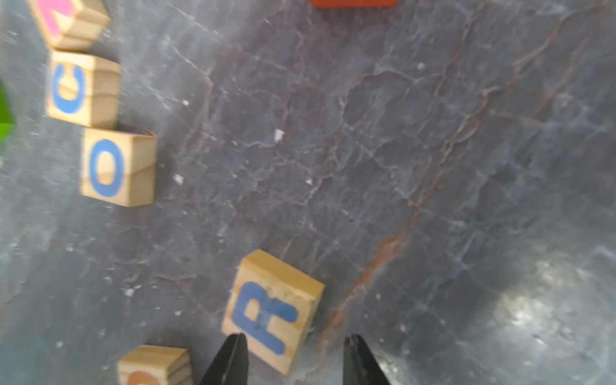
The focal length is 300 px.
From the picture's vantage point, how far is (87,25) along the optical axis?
134mm

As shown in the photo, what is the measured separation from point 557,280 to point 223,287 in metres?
0.117

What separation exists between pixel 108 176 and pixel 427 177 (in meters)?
0.131

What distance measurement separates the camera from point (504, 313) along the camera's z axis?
9.7 centimetres

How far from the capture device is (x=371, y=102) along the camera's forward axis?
4.09 inches

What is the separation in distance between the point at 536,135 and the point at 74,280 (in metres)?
0.221

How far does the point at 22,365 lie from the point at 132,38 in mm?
209

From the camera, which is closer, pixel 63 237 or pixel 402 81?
pixel 402 81

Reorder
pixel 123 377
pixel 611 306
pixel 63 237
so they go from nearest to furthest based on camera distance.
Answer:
pixel 611 306 → pixel 123 377 → pixel 63 237

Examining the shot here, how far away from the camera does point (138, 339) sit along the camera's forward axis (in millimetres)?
151

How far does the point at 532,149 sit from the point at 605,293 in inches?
1.63

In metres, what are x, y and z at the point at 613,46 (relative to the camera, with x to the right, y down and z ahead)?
(0.081, -0.036, 0.083)

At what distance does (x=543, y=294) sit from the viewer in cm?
9.3

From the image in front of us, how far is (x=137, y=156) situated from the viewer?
0.417 ft

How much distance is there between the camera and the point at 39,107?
16.3cm

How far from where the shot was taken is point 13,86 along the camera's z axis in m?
0.170

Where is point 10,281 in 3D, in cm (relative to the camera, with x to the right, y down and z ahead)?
(-19.4, 5.4, 18.7)

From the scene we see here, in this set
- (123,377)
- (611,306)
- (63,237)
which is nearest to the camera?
(611,306)

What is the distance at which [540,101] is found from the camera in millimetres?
89

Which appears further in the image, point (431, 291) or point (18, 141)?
point (18, 141)

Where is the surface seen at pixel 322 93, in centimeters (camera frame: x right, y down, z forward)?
(0.5, -3.4, 10.9)

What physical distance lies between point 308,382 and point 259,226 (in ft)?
0.199
